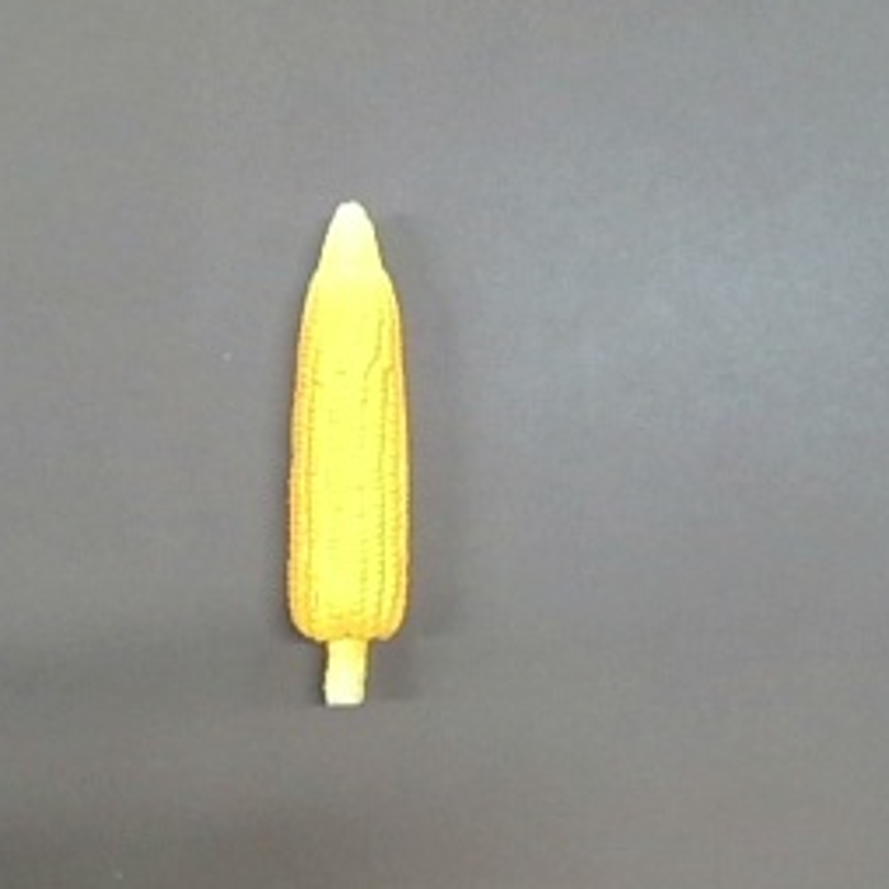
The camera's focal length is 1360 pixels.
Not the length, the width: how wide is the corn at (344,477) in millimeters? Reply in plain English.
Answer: Maybe 48mm.
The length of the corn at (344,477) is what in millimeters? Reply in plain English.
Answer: Approximately 210mm.
